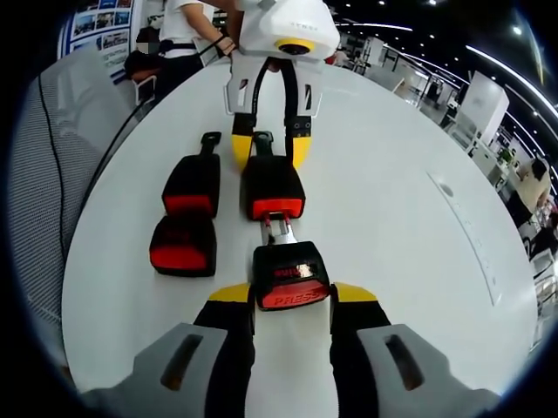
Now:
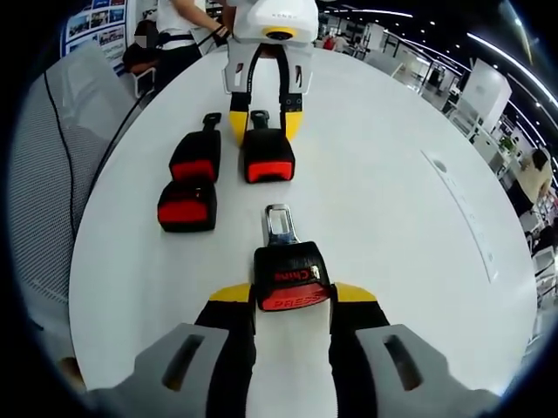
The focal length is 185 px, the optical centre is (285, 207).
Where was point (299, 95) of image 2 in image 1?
[308, 118]
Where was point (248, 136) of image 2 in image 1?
[251, 164]
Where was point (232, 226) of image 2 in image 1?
[234, 271]
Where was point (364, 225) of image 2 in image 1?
[376, 265]
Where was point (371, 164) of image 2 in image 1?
[381, 193]
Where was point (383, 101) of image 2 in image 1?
[387, 120]
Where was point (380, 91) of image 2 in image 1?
[383, 109]
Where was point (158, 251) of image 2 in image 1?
[152, 293]
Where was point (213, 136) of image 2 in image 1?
[212, 165]
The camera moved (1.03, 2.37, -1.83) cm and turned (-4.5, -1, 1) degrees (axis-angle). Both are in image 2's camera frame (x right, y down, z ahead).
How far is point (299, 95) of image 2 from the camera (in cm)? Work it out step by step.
In image 1: (308, 118)
Lens distortion: too large to triangulate
Depth by eye ~ 18.9 cm
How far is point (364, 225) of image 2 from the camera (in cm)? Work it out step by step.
In image 1: (376, 265)
Lens distortion: too large to triangulate
Depth by eye ~ 18.3 cm
